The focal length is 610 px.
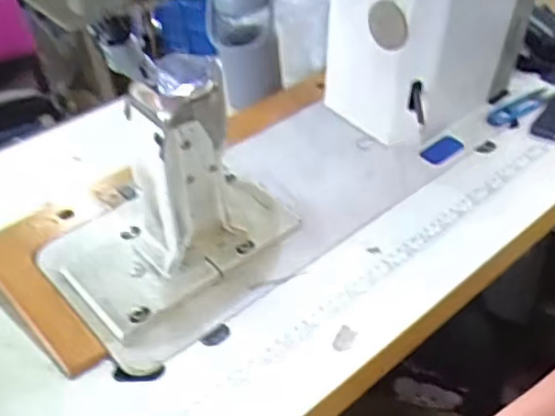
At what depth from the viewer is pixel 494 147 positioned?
69.2 cm

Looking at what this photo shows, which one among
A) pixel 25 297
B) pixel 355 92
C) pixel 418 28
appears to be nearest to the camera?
pixel 25 297

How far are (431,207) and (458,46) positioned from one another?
0.173 metres

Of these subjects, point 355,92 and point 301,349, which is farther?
point 355,92

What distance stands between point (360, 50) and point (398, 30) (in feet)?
0.291

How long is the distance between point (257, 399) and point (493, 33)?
1.545ft

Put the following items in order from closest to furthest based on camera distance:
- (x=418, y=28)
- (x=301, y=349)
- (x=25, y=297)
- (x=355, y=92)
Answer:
(x=301, y=349), (x=25, y=297), (x=418, y=28), (x=355, y=92)

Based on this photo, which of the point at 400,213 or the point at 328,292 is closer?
the point at 328,292

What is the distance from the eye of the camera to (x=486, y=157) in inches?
26.77

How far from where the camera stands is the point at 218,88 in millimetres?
472

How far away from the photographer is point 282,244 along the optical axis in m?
0.579

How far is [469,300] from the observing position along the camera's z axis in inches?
21.63

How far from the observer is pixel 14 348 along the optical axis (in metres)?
0.523

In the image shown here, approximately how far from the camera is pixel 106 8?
0.361 metres

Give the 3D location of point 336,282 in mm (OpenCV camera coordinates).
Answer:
(52, 66, 535)

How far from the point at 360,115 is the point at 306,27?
0.223 m

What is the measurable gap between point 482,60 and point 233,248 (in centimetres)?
36.0

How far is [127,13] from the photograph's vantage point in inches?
14.70

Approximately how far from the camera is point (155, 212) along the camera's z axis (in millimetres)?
505

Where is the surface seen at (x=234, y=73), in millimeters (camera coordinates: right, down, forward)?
(-55, -173, 811)

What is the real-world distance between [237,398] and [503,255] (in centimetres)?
28.1

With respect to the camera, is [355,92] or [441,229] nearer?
[441,229]

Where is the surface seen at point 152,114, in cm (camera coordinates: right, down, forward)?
(-8.7, -6.5, 44.1)
